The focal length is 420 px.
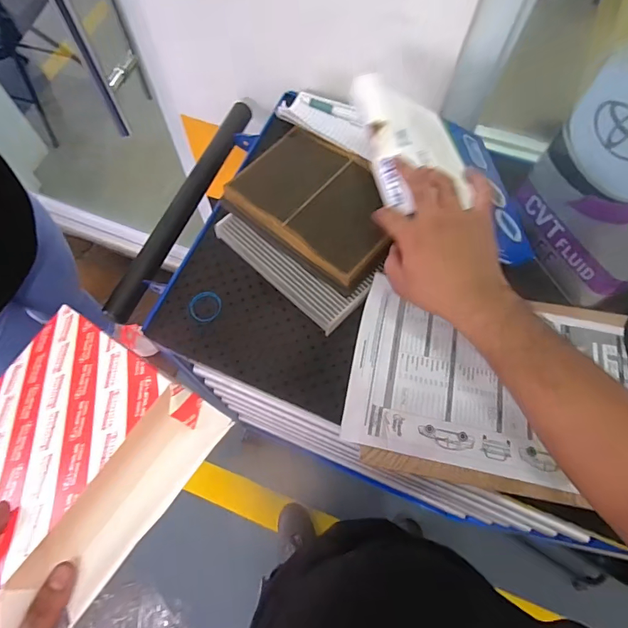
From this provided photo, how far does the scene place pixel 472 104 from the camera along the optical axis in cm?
61.7

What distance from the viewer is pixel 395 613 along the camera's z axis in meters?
0.456

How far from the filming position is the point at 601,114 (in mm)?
425

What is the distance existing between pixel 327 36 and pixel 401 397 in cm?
51.7

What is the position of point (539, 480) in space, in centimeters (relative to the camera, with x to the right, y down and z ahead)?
(23.9, 17.9, 45.7)

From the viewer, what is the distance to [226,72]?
2.313ft

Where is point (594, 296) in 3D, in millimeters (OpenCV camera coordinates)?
(343, -21, 535)

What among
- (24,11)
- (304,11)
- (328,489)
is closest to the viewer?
(304,11)

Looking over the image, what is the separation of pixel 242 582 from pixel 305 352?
106.7 centimetres

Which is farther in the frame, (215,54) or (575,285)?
(215,54)

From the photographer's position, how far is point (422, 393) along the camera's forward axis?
1.641 ft

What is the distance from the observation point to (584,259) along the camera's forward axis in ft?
1.690

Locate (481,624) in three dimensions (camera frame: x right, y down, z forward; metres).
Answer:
(0.168, 0.316, 0.429)

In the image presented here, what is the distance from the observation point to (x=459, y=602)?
1.444 feet

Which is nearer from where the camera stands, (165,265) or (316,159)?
(316,159)

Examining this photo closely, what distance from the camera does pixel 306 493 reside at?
4.336ft

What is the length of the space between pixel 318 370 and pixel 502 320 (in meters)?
0.230

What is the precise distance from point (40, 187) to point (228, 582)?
1670 mm

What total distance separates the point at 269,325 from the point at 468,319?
0.836 ft

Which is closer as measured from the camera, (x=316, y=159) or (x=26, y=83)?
(x=316, y=159)

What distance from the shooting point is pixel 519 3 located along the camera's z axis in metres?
0.498

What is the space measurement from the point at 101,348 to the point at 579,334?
0.551m

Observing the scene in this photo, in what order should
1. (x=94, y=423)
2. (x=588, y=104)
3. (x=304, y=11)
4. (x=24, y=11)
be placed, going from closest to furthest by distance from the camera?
(x=94, y=423)
(x=588, y=104)
(x=304, y=11)
(x=24, y=11)
